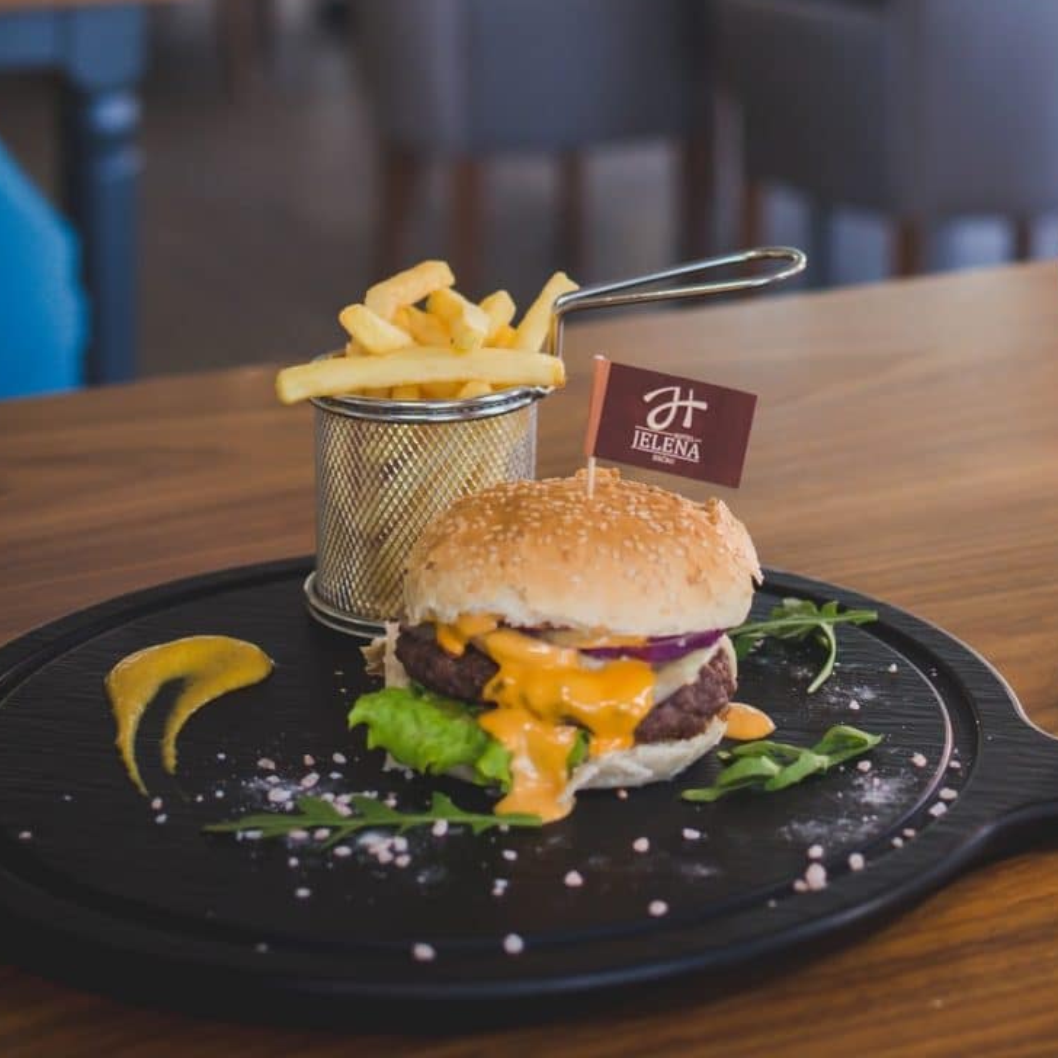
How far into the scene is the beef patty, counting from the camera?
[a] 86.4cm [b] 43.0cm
[a] 86.4cm
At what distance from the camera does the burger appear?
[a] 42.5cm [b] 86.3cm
[b] 86.3cm
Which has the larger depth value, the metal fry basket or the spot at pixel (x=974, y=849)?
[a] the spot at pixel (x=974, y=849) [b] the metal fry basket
[b] the metal fry basket
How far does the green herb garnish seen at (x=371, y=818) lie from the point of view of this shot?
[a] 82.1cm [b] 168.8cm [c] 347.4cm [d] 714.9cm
[a] 82.1cm
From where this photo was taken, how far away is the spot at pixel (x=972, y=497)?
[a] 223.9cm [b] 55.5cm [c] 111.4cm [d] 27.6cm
[c] 111.4cm
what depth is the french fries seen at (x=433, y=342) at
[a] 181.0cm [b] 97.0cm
[b] 97.0cm
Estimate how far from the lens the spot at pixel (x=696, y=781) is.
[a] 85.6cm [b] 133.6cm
[a] 85.6cm
